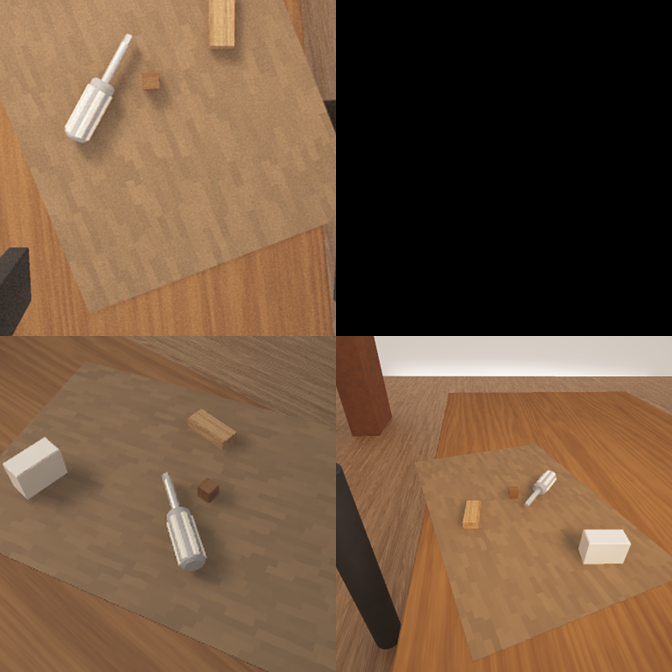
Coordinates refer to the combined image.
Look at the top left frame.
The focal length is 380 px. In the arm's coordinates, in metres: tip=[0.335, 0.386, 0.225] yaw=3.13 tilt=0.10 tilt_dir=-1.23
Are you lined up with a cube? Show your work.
Cube: pixel (151, 81)
Spot straight below the gripper: (172, 165)
Offset right in the picture ≈ -0.022 m
Offset up in the picture ≈ 0.089 m
Picture right, in the arm's axes = (cos(yaw), sin(yaw)) = (cos(3.13), sin(3.13)) = (-1.000, 0.012)
Picture up, in the arm's axes = (-sin(yaw), cos(yaw)) = (-0.012, -1.000)
Move = offset right * picture right + offset up * picture up = -0.022 * (-1.000, 0.012) + 0.089 * (-0.012, -1.000) = (0.021, -0.089) m
Goal = tip + move = (0.335, 0.386) + (0.021, -0.089) = (0.356, 0.297) m
Distance to move = sqrt(0.021^2 + (-0.089)^2) = 0.091 m
Lined up (within 0.02 m)? 0.091 >= 0.02, so no
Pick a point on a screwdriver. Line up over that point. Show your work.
Screwdriver: pixel (96, 99)
Spot straight below the gripper: (172, 165)
Offset right in the picture ≈ -0.076 m
Offset up in the picture ≈ 0.071 m
Picture right, in the arm's axes = (cos(yaw), sin(yaw)) = (cos(3.13), sin(3.13)) = (-1.000, 0.012)
Picture up, in the arm's axes = (-sin(yaw), cos(yaw)) = (-0.012, -1.000)
Move = offset right * picture right + offset up * picture up = -0.076 * (-1.000, 0.012) + 0.071 * (-0.012, -1.000) = (0.075, -0.072) m
Goal = tip + move = (0.335, 0.386) + (0.075, -0.072) = (0.410, 0.314) m
Distance to move = sqrt(0.075^2 + (-0.072)^2) = 0.104 m
Already lined up (within 0.02 m)? 0.104 >= 0.02, so no
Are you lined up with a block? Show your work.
Block: pixel (221, 17)
Spot straight below the gripper: (172, 165)
Offset right in the picture ≈ 0.050 m
Offset up in the picture ≈ 0.153 m
Picture right, in the arm's axes = (cos(yaw), sin(yaw)) = (cos(3.13), sin(3.13)) = (-1.000, 0.012)
Picture up, in the arm's axes = (-sin(yaw), cos(yaw)) = (-0.012, -1.000)
Move = offset right * picture right + offset up * picture up = 0.050 * (-1.000, 0.012) + 0.153 * (-0.012, -1.000) = (-0.052, -0.152) m
Goal = tip + move = (0.335, 0.386) + (-0.052, -0.152) = (0.283, 0.234) m
Distance to move = sqrt((-0.052)^2 + (-0.152)^2) = 0.161 m
Lined up (within 0.02 m)? 0.161 >= 0.02, so no
